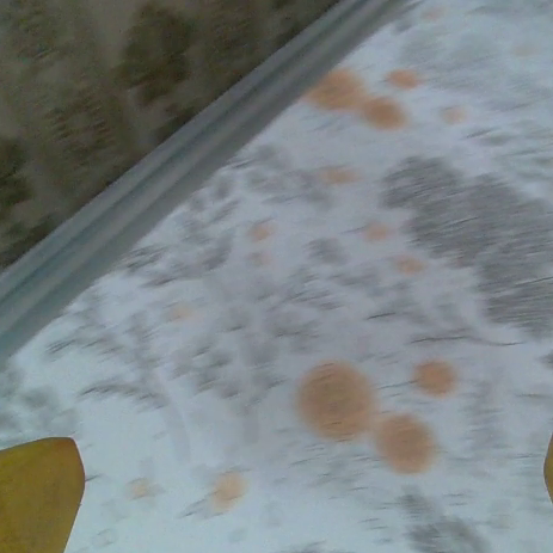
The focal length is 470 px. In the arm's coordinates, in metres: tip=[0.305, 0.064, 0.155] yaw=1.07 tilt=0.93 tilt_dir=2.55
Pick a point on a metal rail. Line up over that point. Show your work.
Metal rail: pixel (145, 191)
Spot straight below the gripper: (278, 494)
Offset right in the picture ≈ -0.087 m
Offset up in the picture ≈ 0.180 m
Picture right, in the arm's axes = (cos(yaw), sin(yaw)) = (cos(1.07), sin(1.07)) = (0.480, 0.877)
Picture up, in the arm's axes = (-sin(yaw), cos(yaw)) = (-0.877, 0.480)
Move = offset right * picture right + offset up * picture up = -0.087 * (0.480, 0.877) + 0.180 * (-0.877, 0.480) = (-0.200, 0.010) m
Target = tip + move = (0.305, 0.064) + (-0.200, 0.010) = (0.105, 0.074) m
Distance to move = sqrt((-0.200)^2 + 0.010^2) = 0.200 m
Lined up already (within 0.02 m)? 0.200 >= 0.02, so no
